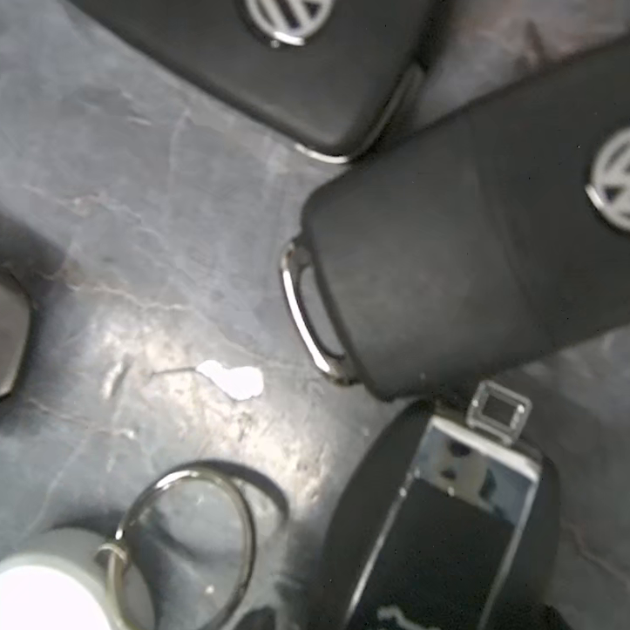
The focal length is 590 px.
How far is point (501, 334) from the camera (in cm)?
7.8
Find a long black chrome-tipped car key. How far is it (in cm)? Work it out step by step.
Pixel: (602, 189)
Edges: (483, 99), (585, 338)
Span in pixels = sqrt((585 - 483)^2 + (338 - 99)^2) = 260 px
Actual span: about 3.2 cm
Distance from the camera = focal length * actual span / span in pixels = 590 * 3.2 / 260 = 7.3 cm
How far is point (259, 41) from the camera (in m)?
0.078
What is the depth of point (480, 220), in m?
0.076
